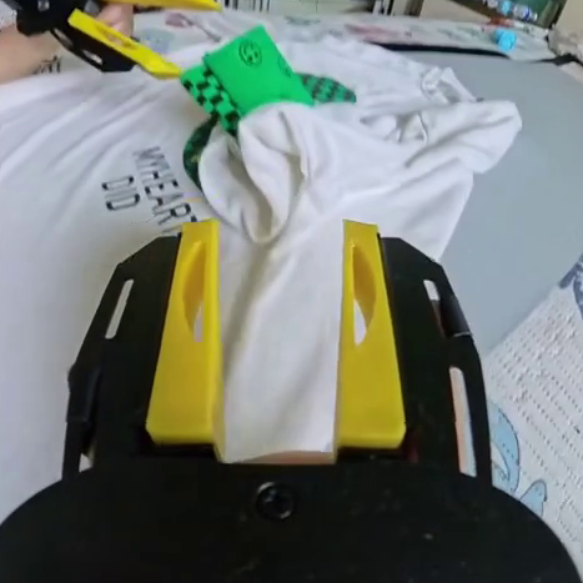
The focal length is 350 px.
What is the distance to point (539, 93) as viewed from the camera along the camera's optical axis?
0.624 meters

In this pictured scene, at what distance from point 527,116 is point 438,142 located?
309 mm

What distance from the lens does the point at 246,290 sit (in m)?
0.246

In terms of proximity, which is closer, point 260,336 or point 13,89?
point 260,336

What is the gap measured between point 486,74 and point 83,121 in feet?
2.593

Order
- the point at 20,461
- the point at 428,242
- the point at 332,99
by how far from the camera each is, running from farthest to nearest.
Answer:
the point at 332,99, the point at 428,242, the point at 20,461

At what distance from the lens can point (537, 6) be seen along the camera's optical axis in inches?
51.51

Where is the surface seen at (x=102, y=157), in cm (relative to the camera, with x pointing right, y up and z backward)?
(-18.8, 12.6, -30.0)

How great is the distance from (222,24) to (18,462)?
78.4cm

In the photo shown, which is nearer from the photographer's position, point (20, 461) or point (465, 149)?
point (20, 461)

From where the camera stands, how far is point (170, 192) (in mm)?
286

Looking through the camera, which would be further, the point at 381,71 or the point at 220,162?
the point at 381,71

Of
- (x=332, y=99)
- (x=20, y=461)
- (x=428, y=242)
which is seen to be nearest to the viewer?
(x=20, y=461)

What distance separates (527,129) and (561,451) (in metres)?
0.499

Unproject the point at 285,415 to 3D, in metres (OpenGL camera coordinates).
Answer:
(-0.003, -0.074, -0.206)

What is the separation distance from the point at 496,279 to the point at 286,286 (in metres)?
0.183

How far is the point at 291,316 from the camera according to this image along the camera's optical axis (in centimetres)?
24.0

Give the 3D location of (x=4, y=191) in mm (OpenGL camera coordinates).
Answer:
(-277, 84, -261)

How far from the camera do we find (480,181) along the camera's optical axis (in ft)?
1.155

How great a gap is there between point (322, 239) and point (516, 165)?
12.28 inches

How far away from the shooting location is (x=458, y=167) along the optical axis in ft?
1.160

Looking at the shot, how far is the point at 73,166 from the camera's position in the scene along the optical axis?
11.39 inches

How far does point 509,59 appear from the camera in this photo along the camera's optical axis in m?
0.779
